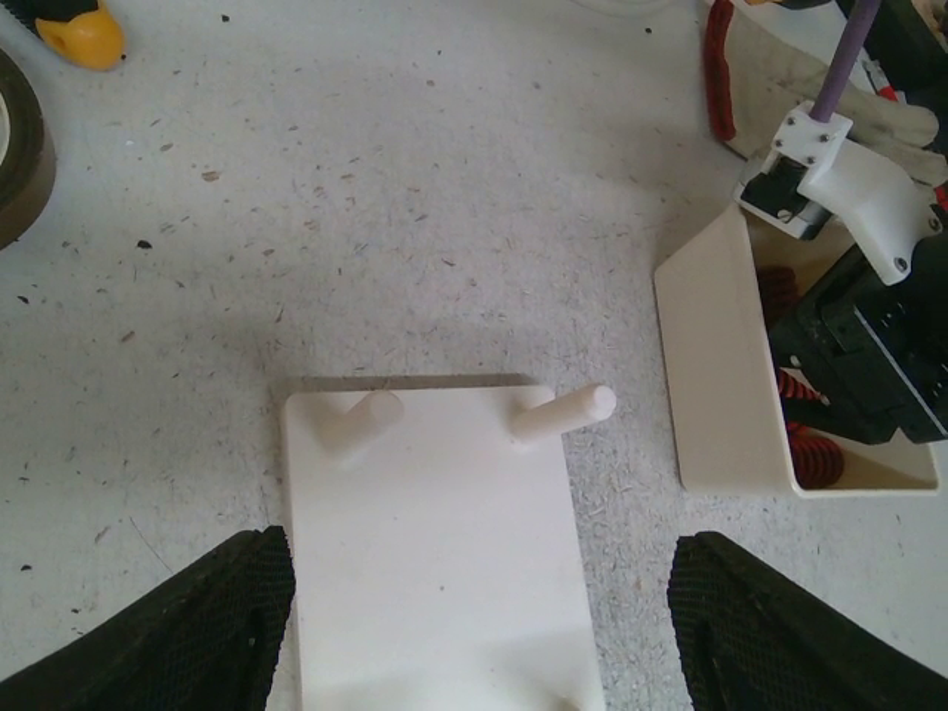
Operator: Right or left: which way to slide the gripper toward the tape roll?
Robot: left
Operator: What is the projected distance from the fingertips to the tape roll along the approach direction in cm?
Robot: roughly 13.6 cm
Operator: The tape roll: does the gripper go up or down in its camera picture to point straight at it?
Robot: up
